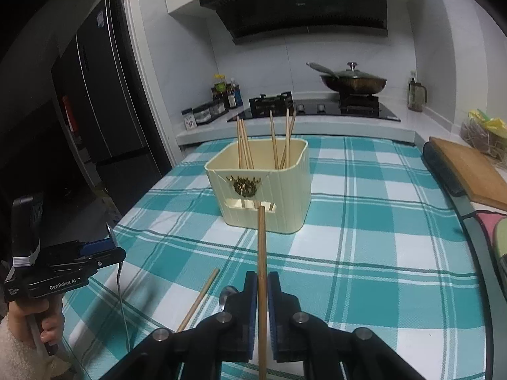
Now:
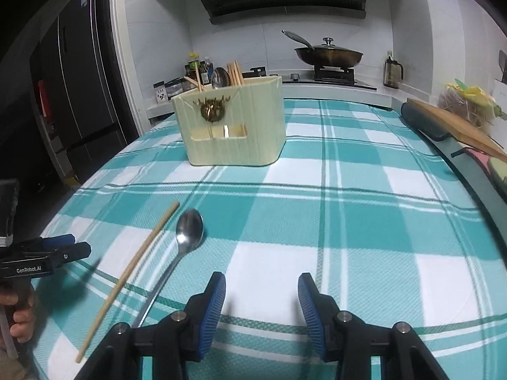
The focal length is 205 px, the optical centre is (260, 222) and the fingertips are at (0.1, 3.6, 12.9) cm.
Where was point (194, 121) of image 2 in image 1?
[228, 193]
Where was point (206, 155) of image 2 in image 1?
[240, 218]
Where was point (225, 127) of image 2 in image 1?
[256, 201]
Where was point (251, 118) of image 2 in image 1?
[280, 198]
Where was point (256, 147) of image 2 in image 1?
[284, 220]
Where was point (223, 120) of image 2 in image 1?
[254, 196]
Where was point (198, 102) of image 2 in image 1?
[232, 178]
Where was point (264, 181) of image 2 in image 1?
[290, 253]
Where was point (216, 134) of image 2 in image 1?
[248, 205]
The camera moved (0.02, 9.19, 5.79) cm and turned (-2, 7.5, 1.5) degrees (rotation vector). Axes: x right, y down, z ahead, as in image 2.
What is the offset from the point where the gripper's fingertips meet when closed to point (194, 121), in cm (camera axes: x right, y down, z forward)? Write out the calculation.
Match in image 1: (228, 193)
Lens distortion: too large to triangulate
Depth ≈ 26.8 cm
Right of the camera ≈ -9.8 cm
Down from the camera ≈ -15.2 cm
From the fingertips = (right, down, depth) − fingertips = (-9.8, -15.2, 26.8) − (0.1, 3.6, 12.9) = (-9.9, -18.8, 13.9) cm
Would the fingertips close on that exact spot? no
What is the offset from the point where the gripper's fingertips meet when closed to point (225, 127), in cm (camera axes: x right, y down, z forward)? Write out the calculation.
Match in image 1: (256, 201)
Lens distortion: too large to triangulate
Depth ≈ 26.4 cm
Right of the camera ≈ -4.9 cm
Down from the camera ≈ -13.6 cm
From the fingertips = (right, down, depth) − fingertips = (-4.9, -13.6, 26.4) − (0.1, 3.6, 12.9) = (-5.0, -17.2, 13.5) cm
Would the fingertips close on that exact spot? no
